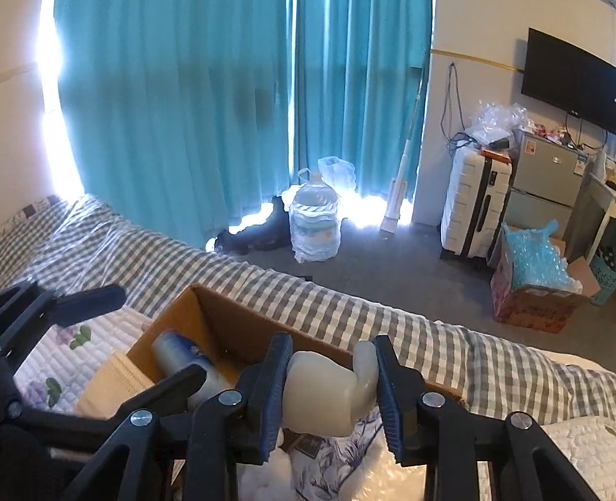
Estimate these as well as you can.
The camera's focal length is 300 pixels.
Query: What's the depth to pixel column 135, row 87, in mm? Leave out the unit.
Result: 900
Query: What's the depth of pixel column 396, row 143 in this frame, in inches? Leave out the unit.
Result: 71.7
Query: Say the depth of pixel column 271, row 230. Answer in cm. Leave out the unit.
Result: 175.9
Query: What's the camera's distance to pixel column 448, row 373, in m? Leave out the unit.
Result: 0.280
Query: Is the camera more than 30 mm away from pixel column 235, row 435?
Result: yes
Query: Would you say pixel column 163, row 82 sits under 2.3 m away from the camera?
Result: yes
